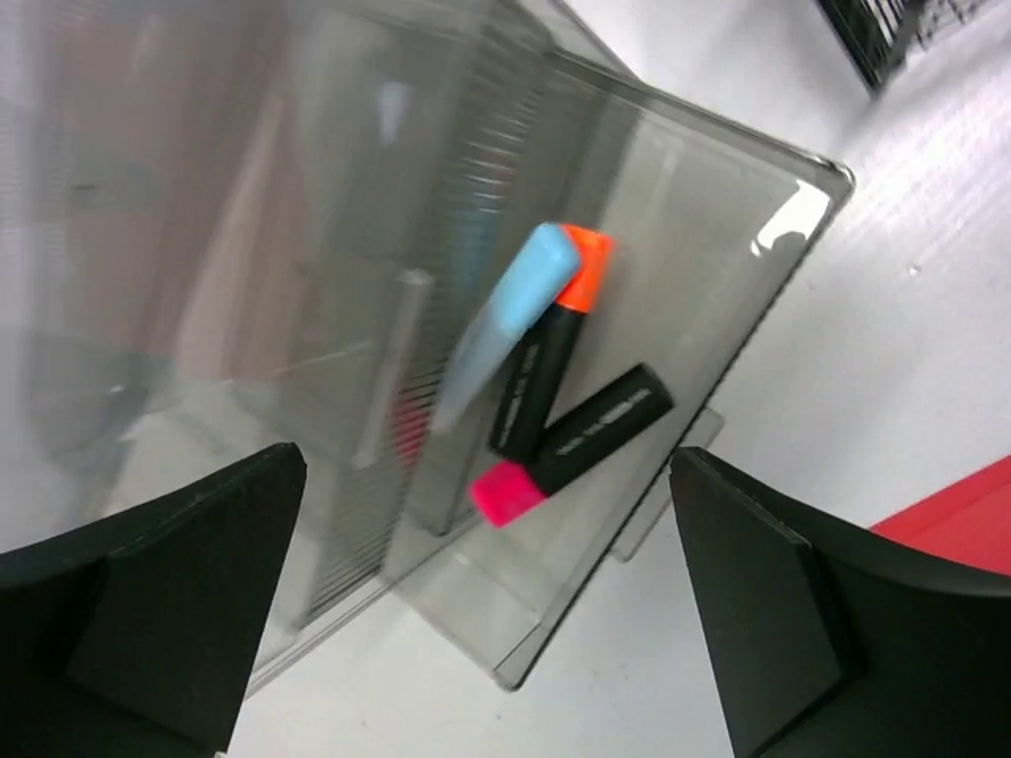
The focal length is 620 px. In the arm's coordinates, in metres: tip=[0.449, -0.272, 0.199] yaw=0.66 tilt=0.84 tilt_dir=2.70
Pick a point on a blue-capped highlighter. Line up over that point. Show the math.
Blue-capped highlighter: pixel (548, 261)
Going straight down, the gripper lands at: (631, 384)
Gap right in the image ≈ -0.027 m
Gap up in the image ≈ 0.050 m
Image right, in the arm's axes = (cos(yaw), sin(yaw)) = (cos(0.66), sin(0.66)) = (0.790, 0.613)
Image up, in the arm's axes = (-sin(yaw), cos(yaw)) = (-0.613, 0.790)
Move = gap right * image right + gap up * image up = -0.027 * (0.790, 0.613) + 0.050 * (-0.613, 0.790) = (-0.052, 0.023) m
New position = tip + move = (0.449, -0.272) + (-0.052, 0.023) = (0.397, -0.249) m
Distance to move = sqrt((-0.052)^2 + 0.023^2) = 0.057 m
Lined up before the move (within 0.02 m)? 0.057 >= 0.02, so no
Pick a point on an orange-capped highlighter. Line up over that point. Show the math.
Orange-capped highlighter: pixel (545, 348)
Going straight down, the gripper lands at: (631, 384)
Gap right in the image ≈ -0.036 m
Gap up in the image ≈ 0.014 m
Image right, in the arm's axes = (cos(yaw), sin(yaw)) = (cos(0.66), sin(0.66)) = (0.790, 0.613)
Image up, in the arm's axes = (-sin(yaw), cos(yaw)) = (-0.613, 0.790)
Move = gap right * image right + gap up * image up = -0.036 * (0.790, 0.613) + 0.014 * (-0.613, 0.790) = (-0.037, -0.011) m
New position = tip + move = (0.449, -0.272) + (-0.037, -0.011) = (0.412, -0.283) m
Distance to move = sqrt((-0.037)^2 + (-0.011)^2) = 0.039 m
Lined up before the move (within 0.02 m)? 0.039 >= 0.02, so no
